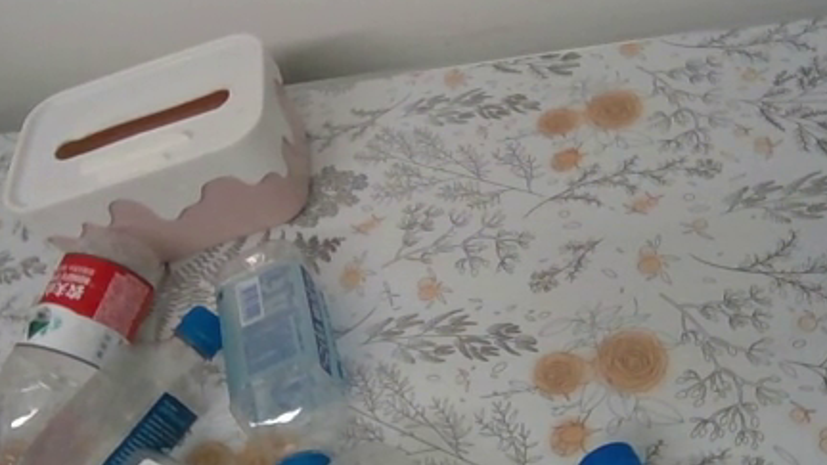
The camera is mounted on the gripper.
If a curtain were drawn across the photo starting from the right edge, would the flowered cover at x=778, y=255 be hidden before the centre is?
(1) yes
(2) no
(1) yes
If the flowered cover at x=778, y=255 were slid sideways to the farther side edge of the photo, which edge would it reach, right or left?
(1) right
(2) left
(2) left
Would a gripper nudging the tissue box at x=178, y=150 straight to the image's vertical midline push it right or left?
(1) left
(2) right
(2) right
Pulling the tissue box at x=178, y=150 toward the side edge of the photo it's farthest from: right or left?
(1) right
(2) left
(1) right
